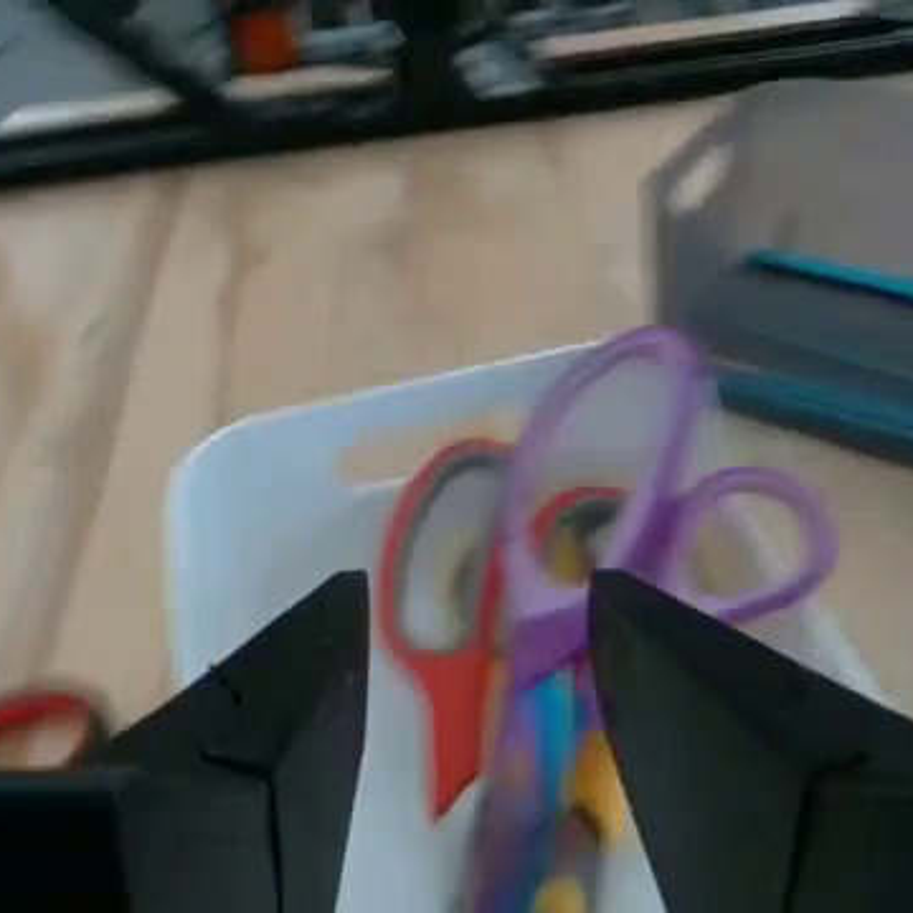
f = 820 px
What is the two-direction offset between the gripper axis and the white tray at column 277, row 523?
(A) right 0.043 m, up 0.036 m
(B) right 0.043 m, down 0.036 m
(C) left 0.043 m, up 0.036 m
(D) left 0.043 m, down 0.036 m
(D) left 0.043 m, down 0.036 m
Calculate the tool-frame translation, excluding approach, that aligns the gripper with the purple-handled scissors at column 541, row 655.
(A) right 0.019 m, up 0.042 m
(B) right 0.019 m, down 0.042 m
(B) right 0.019 m, down 0.042 m
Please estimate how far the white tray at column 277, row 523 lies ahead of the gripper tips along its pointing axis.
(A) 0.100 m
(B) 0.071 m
(A) 0.100 m
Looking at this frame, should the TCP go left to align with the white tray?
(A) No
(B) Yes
(B) Yes
